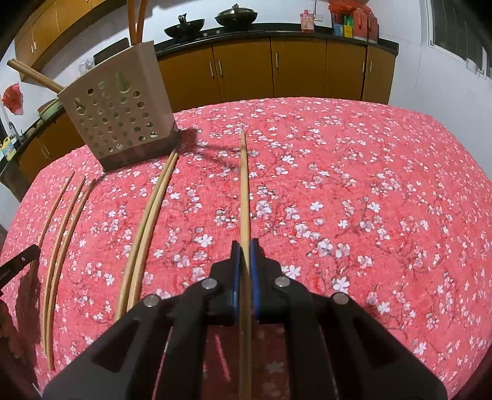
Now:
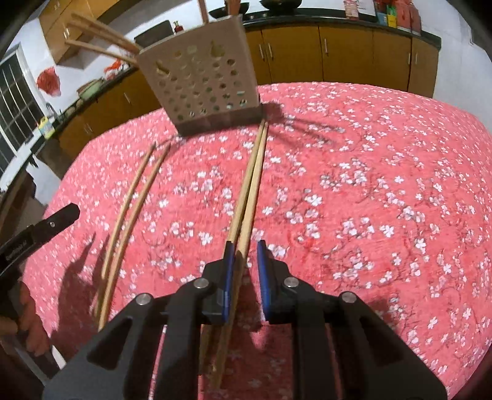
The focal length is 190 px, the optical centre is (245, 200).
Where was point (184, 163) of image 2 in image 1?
[101, 201]
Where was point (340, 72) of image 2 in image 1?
[290, 86]
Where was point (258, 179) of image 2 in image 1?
[153, 219]
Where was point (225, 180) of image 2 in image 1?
[128, 220]
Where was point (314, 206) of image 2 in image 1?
[203, 247]
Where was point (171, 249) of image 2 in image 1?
[86, 288]
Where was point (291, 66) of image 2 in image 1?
[240, 83]
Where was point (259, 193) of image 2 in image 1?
[153, 235]
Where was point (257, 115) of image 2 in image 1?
[171, 145]
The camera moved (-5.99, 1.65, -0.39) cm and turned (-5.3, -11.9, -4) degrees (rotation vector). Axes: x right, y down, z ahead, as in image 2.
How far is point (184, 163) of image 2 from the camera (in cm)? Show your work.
Same point in image 1: (101, 201)
Lens distortion: too large to triangulate
Depth ≈ 21.9 cm
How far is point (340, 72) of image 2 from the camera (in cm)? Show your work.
Same point in image 1: (290, 86)
Lens distortion: too large to triangulate
Depth ≈ 100.3 cm
